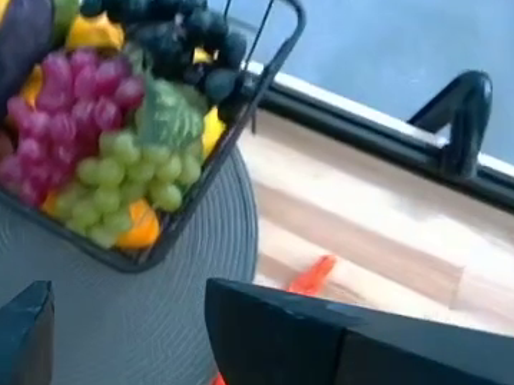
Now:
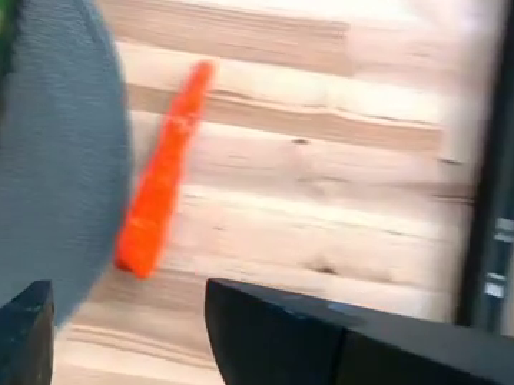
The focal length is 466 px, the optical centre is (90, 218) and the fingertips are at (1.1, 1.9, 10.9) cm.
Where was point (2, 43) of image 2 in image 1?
[190, 192]
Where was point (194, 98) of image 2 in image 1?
[313, 281]
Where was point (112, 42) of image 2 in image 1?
[258, 220]
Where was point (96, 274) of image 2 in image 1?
out of view
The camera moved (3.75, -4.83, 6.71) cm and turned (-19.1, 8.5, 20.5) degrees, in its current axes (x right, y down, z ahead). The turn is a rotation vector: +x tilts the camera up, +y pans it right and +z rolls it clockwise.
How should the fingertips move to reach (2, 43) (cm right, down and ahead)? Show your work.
In image 1: (190, 192)
Lens distortion: small
Corrected for the turn = (190, 192) rotated by (19.1, -8.5, -20.5) degrees = (80, 8)
Parallax in x = 80 − 2 = 78 px
Pixels from centre = 80 − 90 = -10 px
Depth = (focal length × move right − pixels from centre × move ahead) / parallax = (466 × 3.75 − (-10) × 6.71) / 78 = (1747.5 − (-67.1)) / 78 = 1814.6 / 78 = 23.3 cm
Right of the camera = (x − centre x) × depth / focal length = (2 − 90) × 23.3 / 466 = -4.4 cm
Down from the camera = (y − centre y) × depth / focal length = (43 − 218) × 23.3 / 466 = -8.8 cm
From the fingertips = (right, down, depth) − fingertips = (-4.4, -8.8, 23.3) − (1.1, 1.9, 10.9) = (-5.5, -10.7, 12.4) cm
Is that point where the fingertips would close? no
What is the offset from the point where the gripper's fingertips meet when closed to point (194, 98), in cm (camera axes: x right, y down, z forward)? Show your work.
In image 1: (313, 281)
Lens distortion: small
Corrected for the turn = (313, 281) rotated by (19.1, -8.5, -20.5) degrees = (221, 59)
Parallax in y = 59 − 98 = -39 px
Pixels from centre = 59 − 218 = -159 px
Depth = (focal length × move down − pixels from centre × move ahead) / parallax = (466 × (-4.83) − (-159) × 6.71) / (-39) = (-2250.78 − (-1066.89)) / (-39) = -1183.89 / (-39) = 30.4 cm
Right of the camera = (x − centre x) × depth / focal length = (194 − 90) × 30.4 / 466 = 6.8 cm
Down from the camera = (y − centre y) × depth / focal length = (98 − 218) × 30.4 / 466 = -7.8 cm
From the fingertips = (right, down, depth) − fingertips = (6.8, -7.8, 30.4) − (1.1, 1.9, 10.9) = (5.7, -9.7, 19.5) cm
Is that point where the fingertips would close? no
